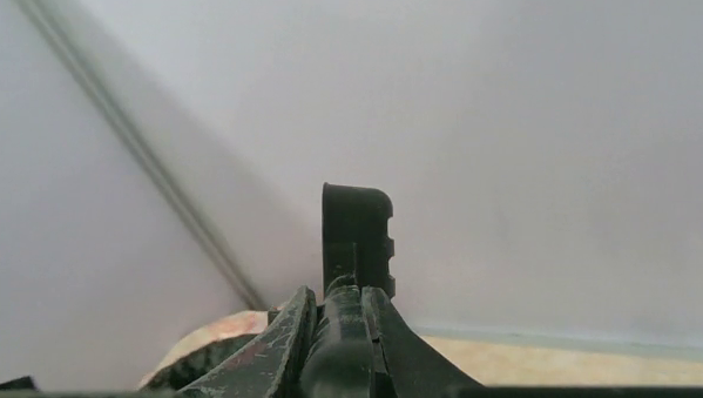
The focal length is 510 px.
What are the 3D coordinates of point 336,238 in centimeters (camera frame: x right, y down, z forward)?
(-0.5, 1.5, 18.5)

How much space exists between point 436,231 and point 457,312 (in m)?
0.16

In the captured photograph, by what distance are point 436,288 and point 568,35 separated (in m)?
0.41

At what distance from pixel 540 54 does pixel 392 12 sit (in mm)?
158

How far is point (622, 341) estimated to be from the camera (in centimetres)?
61.2

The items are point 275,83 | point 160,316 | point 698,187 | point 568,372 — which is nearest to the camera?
point 698,187

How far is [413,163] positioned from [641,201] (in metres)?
0.26

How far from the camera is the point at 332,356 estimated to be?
0.09 m

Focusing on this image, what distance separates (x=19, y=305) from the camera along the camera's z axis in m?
0.76

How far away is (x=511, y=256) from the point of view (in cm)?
64.5

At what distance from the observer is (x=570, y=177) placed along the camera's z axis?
538 millimetres

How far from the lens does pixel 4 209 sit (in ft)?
2.49

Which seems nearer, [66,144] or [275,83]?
[275,83]

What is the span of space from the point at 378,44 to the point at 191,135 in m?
0.41

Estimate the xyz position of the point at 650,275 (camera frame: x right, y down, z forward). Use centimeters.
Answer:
(33.3, 8.5, 55.2)

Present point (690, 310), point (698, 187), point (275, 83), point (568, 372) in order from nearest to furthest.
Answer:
point (698, 187) → point (690, 310) → point (568, 372) → point (275, 83)

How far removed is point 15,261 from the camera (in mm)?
764

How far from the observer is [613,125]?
0.48 metres

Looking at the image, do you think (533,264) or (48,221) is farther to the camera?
(48,221)

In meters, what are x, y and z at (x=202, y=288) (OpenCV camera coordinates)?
(-0.293, 0.176, 0.996)

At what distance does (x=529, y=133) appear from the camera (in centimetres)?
53.3

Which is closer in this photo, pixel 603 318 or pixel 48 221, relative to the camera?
pixel 603 318

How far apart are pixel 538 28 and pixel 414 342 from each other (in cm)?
44.5
